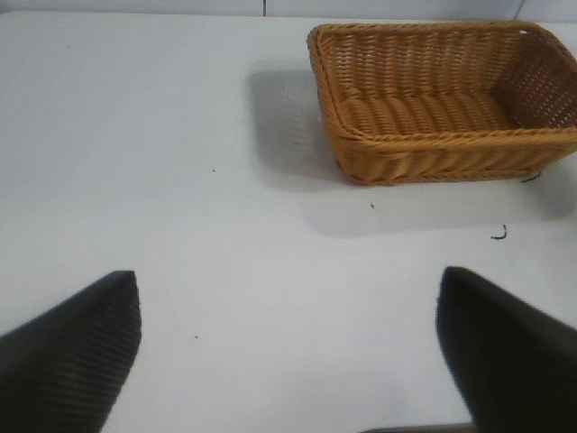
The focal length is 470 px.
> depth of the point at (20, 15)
About 62 centimetres.
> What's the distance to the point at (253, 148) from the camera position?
About 50 centimetres.
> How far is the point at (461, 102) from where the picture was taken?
About 55 centimetres.
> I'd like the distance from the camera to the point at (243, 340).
About 37 centimetres.
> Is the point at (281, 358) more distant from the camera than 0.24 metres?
Yep.
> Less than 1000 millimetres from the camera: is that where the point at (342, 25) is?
Yep.
